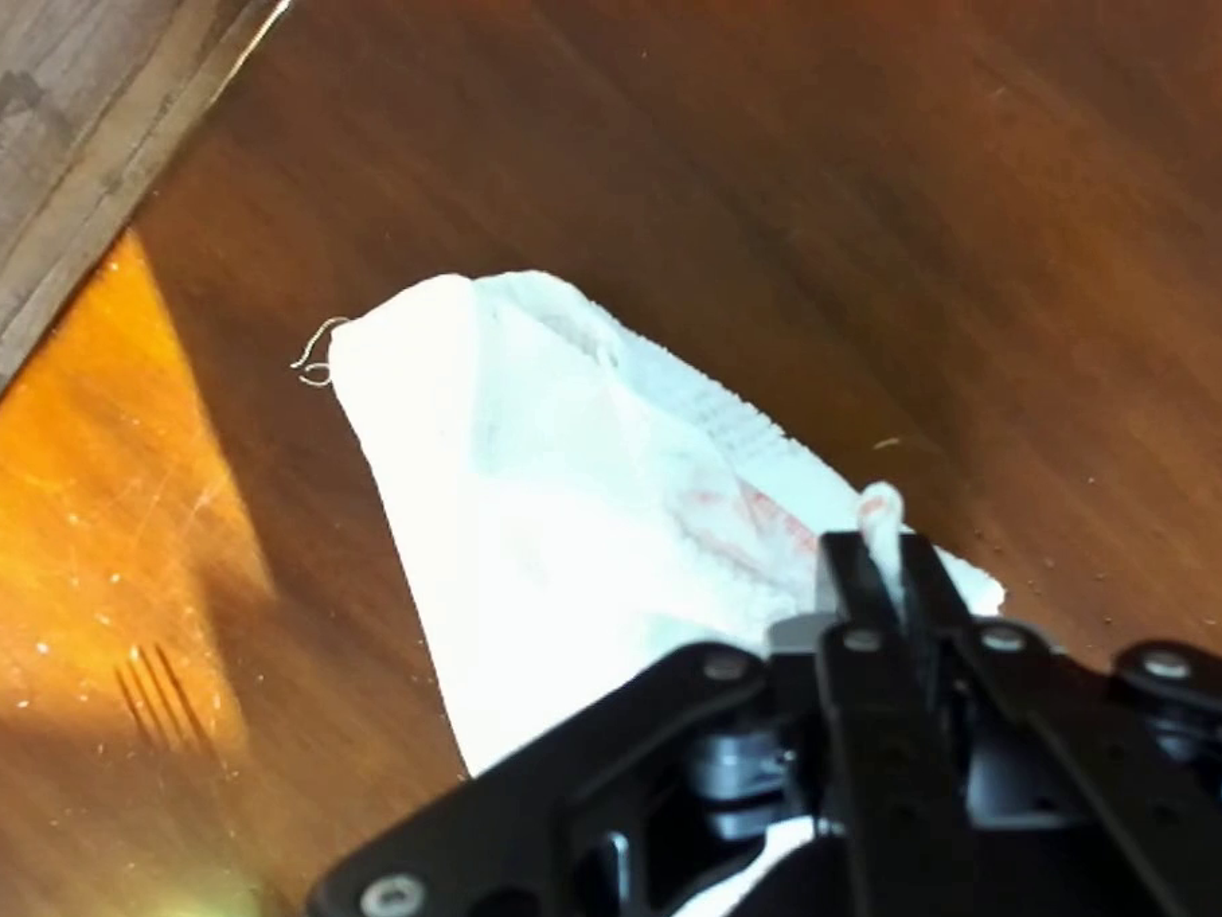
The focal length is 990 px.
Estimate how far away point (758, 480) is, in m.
0.256
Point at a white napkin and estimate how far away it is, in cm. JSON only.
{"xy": [606, 502], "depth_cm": 25.6}
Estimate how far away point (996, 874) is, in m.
0.083
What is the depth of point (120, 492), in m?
0.299
